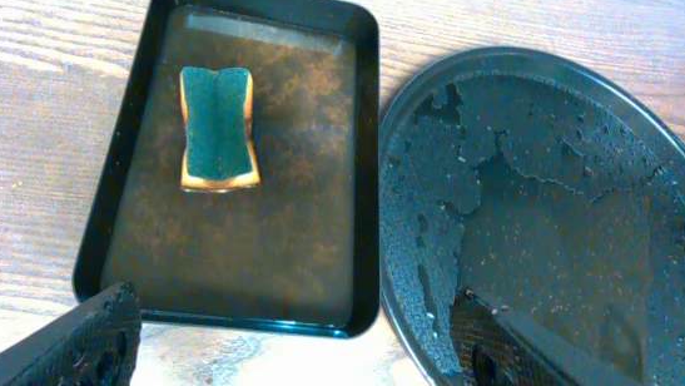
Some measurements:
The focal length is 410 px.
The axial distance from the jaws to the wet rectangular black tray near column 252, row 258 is 160 mm.
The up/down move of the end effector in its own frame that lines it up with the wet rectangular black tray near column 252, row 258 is 119 mm down.
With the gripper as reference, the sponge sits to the left.
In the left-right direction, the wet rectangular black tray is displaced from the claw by 31 mm left.
